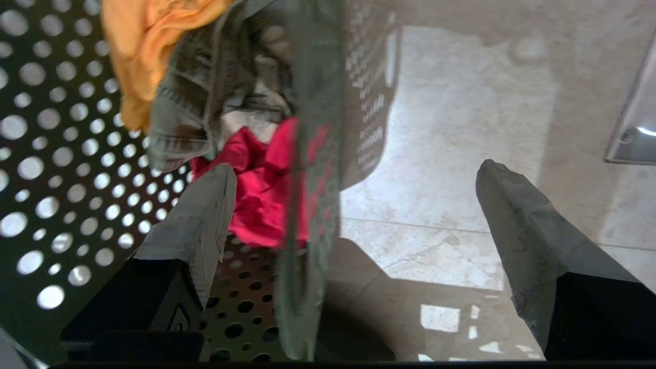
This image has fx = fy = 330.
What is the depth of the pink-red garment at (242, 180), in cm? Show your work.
Physical span ≈ 12.8 cm
Endpoints: (239, 237), (245, 127)
Span in the image = sqrt((245 - 239)^2 + (237 - 127)^2) = 110 px
Distance from the camera = focal length * physical span / span in the image = 330 * 12.8 / 110 = 38.4 cm
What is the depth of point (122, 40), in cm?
33.2
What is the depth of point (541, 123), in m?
0.44
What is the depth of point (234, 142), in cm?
37.7
